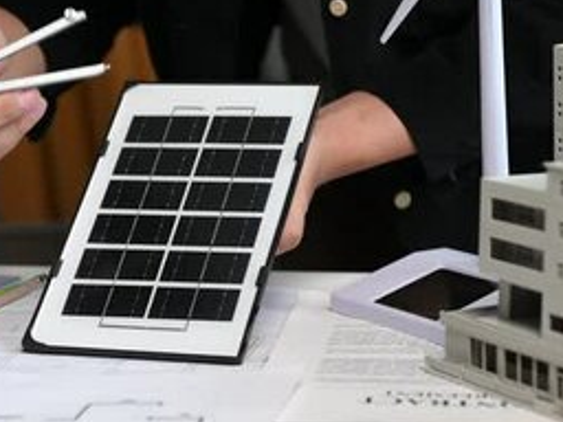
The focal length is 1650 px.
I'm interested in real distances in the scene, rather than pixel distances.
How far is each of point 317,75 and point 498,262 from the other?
75 cm

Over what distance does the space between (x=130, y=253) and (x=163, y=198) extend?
0.05m

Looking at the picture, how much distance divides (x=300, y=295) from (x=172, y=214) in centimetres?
14

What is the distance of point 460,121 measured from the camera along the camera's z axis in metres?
1.41

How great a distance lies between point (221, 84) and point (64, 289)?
21 cm

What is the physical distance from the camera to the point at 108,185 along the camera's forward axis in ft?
4.03

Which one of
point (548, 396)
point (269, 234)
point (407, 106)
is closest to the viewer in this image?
point (548, 396)

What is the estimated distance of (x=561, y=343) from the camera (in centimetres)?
97

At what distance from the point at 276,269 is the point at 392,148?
0.17 meters

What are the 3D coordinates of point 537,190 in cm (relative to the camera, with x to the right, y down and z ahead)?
(15, -1, 97)

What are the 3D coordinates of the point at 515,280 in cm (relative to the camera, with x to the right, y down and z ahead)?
(14, 4, 100)

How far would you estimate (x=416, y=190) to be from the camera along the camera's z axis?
4.90 feet

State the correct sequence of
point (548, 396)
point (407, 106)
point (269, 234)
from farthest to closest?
1. point (407, 106)
2. point (269, 234)
3. point (548, 396)

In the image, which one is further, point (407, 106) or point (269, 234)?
point (407, 106)

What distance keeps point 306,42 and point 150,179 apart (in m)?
0.55

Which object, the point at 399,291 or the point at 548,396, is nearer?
the point at 548,396

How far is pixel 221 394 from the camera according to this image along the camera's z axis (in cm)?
103

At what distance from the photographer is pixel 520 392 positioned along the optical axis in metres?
1.00

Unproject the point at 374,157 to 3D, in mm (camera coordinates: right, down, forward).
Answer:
(78, -45, 1390)

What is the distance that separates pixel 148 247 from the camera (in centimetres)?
118

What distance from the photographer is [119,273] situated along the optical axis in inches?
46.0

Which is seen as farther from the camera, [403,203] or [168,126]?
[403,203]

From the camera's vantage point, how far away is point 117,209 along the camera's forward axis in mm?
1209
